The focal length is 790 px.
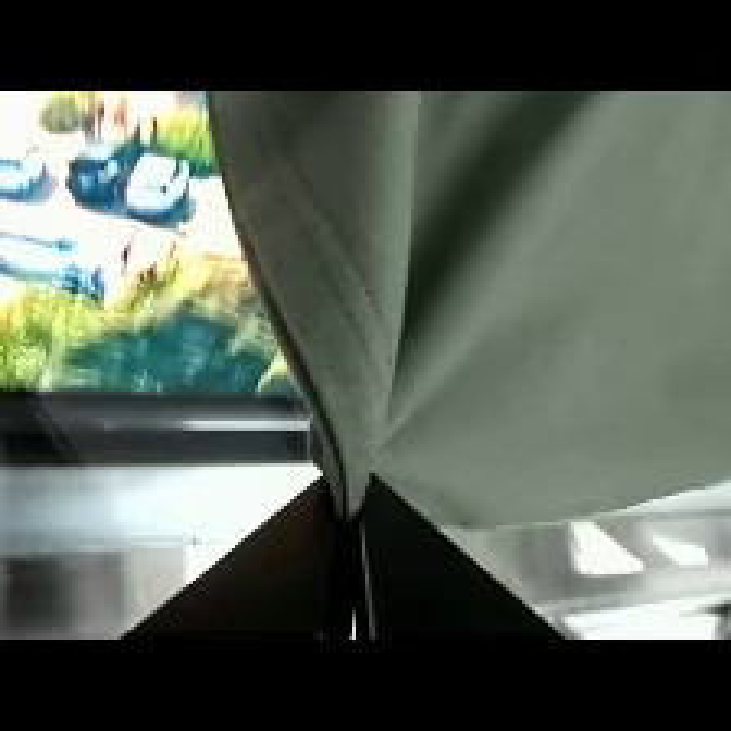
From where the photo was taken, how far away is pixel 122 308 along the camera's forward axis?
13.19 inches

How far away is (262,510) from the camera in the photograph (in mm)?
390

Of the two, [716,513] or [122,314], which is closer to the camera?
[122,314]

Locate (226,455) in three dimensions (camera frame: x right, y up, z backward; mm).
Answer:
(-55, -37, -377)

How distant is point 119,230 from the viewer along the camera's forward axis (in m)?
0.32

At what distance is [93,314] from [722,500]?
1.396ft

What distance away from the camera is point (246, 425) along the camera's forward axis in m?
0.38

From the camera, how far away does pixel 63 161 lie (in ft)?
1.00

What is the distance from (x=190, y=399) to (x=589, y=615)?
0.30 metres

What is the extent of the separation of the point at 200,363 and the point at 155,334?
0.03 metres

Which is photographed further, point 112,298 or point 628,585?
point 628,585

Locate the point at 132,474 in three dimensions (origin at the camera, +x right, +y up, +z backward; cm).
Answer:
(-9.5, -4.4, -35.8)

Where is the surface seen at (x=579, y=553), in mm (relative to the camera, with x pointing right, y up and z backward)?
(149, -109, -488)

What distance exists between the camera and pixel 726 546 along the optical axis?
0.54m

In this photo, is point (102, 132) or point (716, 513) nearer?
point (102, 132)

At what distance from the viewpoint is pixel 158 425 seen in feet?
1.18

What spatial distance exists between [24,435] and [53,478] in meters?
0.02

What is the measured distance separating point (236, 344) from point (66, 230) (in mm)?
89

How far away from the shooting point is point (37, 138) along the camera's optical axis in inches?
11.73

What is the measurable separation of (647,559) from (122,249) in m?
0.39

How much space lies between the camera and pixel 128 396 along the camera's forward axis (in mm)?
350
